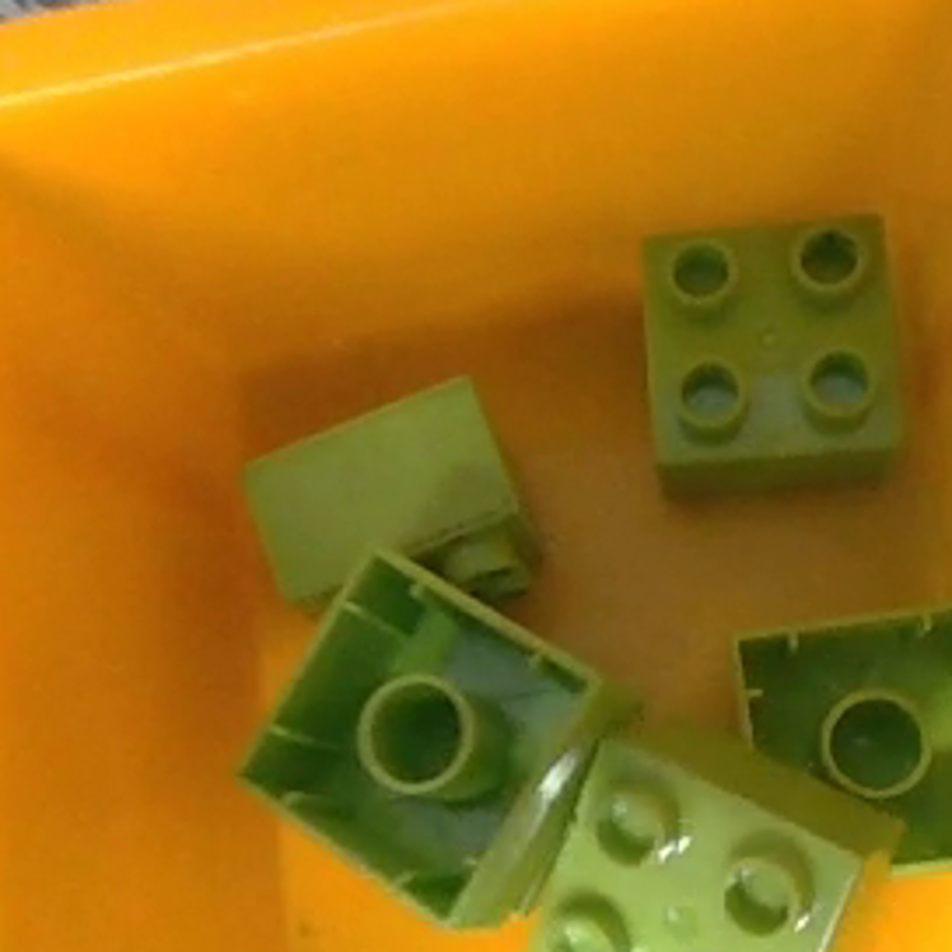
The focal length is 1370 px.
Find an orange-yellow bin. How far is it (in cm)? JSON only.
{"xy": [194, 222], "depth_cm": 15.5}
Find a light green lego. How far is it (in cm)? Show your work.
Pixel: (768, 320)
Edges: (760, 229), (784, 483)
Apparent size = √((784 - 760)² + (483 - 229)²) = 255 px
Actual size ≈ 3.3 cm
Depth = focal length × actual size / apparent size = 1370 × 3.3 / 255 = 17.7 cm
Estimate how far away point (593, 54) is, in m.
0.135
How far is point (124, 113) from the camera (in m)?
0.135
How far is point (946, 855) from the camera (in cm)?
15.9
